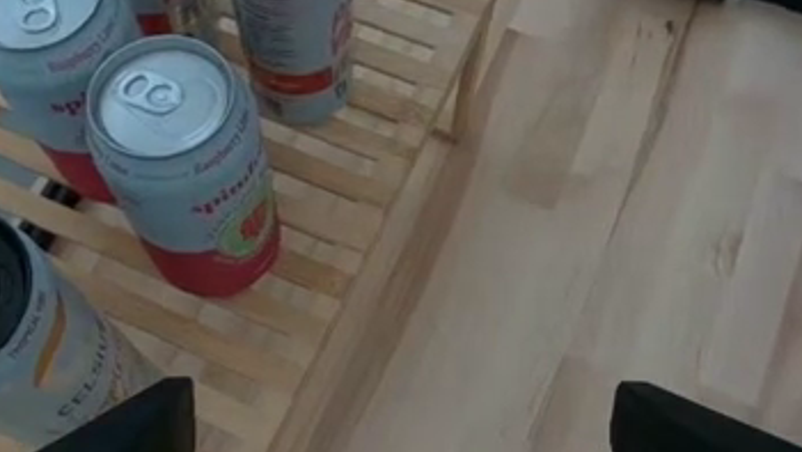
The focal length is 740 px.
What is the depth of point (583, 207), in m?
0.569
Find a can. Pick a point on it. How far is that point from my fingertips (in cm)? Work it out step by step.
Where the fingertips would meet: pixel (420, 423), depth ≈ 11.0 cm
Can: pixel (170, 115), depth ≈ 26.5 cm
Forward = object depth − fingertip depth = 26.5 − 11.0 = 15.5 cm
Right of the fingertips ≈ -7.5 cm
Down from the fingertips ≈ -8.3 cm
Straight-line distance = √(forward² + right² + down²) = √(15.5² + (-7.5)² + (-8.3)²) = 19.1 cm
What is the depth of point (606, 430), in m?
0.508
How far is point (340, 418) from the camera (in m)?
0.513
